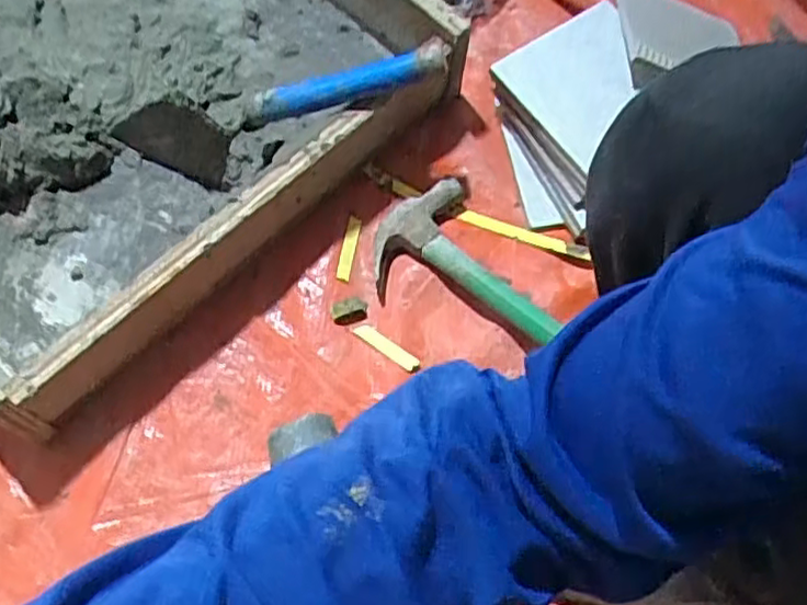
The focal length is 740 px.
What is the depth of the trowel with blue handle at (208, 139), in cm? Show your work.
Edge pixels: (111, 135), (448, 60)
True size: about 30.2 cm
Apparent size = sqrt((448 - 111)^2 + (135 - 60)^2) = 345 px
Depth = focal length * true size / apparent size = 740 * 30.2 / 345 = 64.8 cm
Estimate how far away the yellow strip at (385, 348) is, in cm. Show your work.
Edge pixels: (356, 326), (418, 369)
True size: about 6.6 cm
Apparent size = sqrt((418 - 356)^2 + (369 - 326)^2) = 75 px
Depth = focal length * true size / apparent size = 740 * 6.6 / 75 = 65.1 cm
